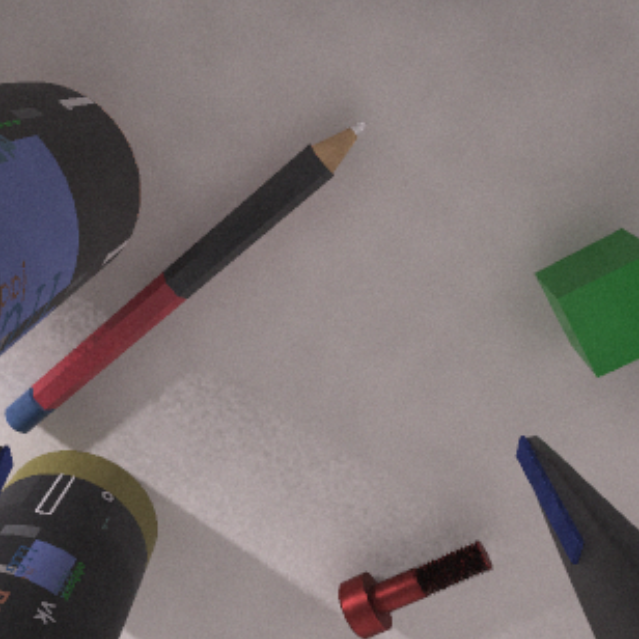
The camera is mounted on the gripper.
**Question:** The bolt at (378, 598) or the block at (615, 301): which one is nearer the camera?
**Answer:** block

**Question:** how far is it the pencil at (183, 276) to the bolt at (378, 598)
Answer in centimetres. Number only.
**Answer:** 11.7

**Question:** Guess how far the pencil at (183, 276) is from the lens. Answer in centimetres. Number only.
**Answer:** 19.9

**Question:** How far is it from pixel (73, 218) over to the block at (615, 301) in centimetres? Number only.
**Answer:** 12.6

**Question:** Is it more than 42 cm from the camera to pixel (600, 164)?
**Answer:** No

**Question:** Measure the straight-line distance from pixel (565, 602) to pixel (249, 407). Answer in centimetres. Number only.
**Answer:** 12.1

